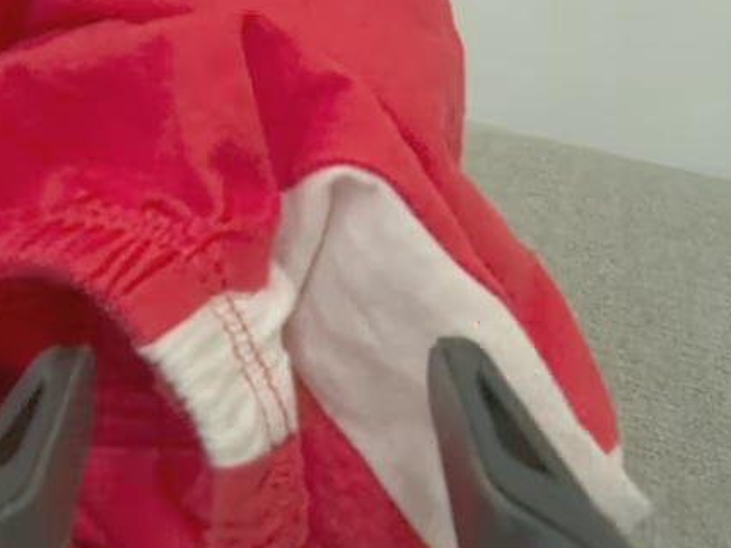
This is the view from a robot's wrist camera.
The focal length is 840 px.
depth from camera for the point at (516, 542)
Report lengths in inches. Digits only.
3.2
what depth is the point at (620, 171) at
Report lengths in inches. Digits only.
13.3
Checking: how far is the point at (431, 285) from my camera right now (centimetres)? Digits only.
12.2
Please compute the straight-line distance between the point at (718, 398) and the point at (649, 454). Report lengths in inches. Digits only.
1.3
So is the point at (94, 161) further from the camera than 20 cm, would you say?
no
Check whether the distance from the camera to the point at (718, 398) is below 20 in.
yes
